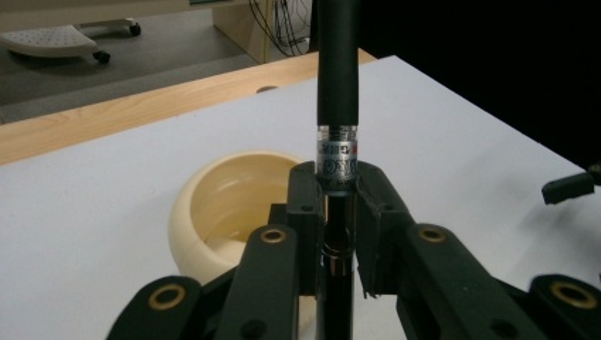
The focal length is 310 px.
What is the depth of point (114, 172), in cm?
29.8
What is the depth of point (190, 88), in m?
0.447
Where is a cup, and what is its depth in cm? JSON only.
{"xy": [211, 211], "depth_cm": 19.4}
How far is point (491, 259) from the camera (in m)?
0.287
